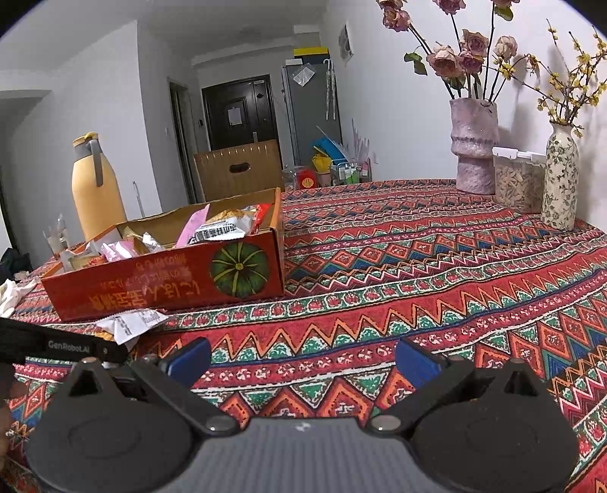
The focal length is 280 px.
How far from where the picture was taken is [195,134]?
361.8cm

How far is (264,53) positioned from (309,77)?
6.615ft

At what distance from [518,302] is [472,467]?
24.2 centimetres

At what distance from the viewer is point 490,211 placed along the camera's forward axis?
447mm

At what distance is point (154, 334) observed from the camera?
0.790ft

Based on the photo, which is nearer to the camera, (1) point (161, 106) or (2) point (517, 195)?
(2) point (517, 195)

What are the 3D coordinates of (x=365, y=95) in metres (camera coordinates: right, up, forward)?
(0.434, 1.280, 1.706)

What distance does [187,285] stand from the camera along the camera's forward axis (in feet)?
0.863

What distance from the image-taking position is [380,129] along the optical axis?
1.581 meters

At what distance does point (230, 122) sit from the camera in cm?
417.3

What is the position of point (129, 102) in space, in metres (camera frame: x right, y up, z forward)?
(-1.766, 1.731, 2.042)

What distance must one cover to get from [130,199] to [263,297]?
2987mm

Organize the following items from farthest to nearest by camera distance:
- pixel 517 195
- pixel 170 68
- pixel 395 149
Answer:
1. pixel 170 68
2. pixel 395 149
3. pixel 517 195

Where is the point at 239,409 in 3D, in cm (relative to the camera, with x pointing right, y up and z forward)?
(-4.1, -8.5, 16.0)

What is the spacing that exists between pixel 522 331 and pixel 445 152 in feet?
3.181

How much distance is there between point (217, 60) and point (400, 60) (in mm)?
4058

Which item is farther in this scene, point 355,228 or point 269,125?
point 269,125

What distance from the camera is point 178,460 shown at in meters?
0.040

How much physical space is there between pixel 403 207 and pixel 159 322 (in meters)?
0.459

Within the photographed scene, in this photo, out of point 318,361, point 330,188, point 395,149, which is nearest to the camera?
point 318,361

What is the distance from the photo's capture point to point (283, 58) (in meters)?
3.666

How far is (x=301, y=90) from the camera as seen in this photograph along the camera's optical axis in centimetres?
256.4
